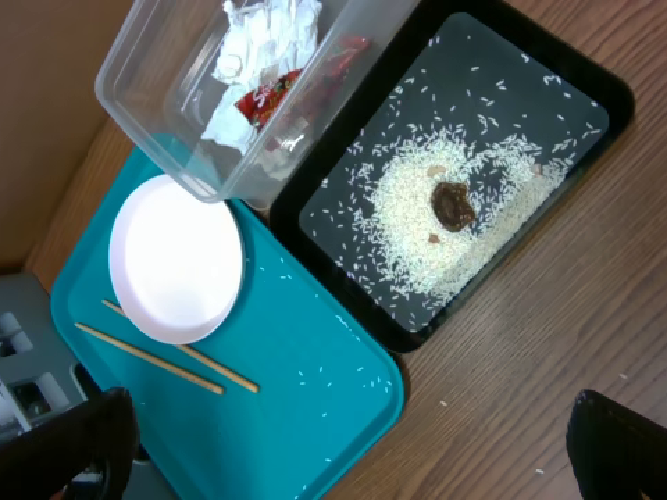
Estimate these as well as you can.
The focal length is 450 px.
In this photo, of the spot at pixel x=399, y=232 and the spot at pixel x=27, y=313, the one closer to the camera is the spot at pixel x=399, y=232.
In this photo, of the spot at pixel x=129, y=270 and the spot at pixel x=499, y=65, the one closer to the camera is the spot at pixel x=499, y=65.
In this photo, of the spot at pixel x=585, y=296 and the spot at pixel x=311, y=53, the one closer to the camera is the spot at pixel x=585, y=296.
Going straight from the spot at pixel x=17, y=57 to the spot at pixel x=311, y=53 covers 11.4 inches.
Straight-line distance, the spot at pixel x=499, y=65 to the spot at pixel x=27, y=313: 24.3 inches.
